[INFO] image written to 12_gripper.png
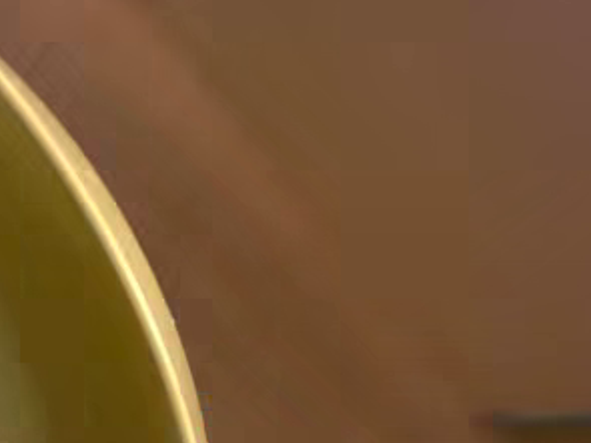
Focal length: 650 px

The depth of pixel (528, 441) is 79.2 cm.
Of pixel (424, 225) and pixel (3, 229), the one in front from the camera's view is pixel (3, 229).
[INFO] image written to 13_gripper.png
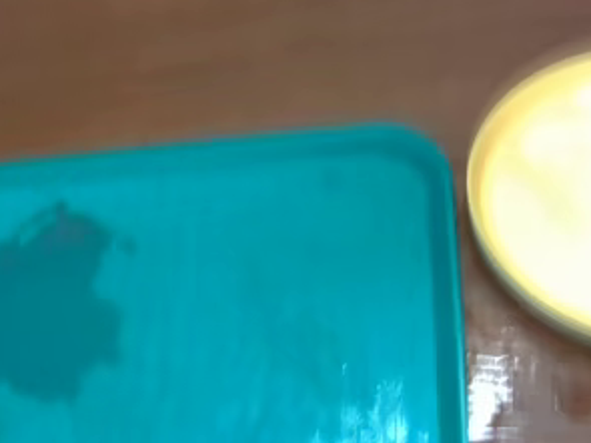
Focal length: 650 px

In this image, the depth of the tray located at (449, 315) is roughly 38.4 cm.
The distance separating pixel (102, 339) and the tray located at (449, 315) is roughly 22.0 cm.
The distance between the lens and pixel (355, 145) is 45.1 cm.
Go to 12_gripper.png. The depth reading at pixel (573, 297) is 63.2 cm.
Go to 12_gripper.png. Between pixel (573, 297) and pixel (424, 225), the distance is 16.6 cm.
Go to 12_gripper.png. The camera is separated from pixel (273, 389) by 45.1 cm.
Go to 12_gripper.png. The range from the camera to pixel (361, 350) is 56.6 cm.
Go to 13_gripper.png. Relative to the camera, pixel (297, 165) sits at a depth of 45.9 cm.
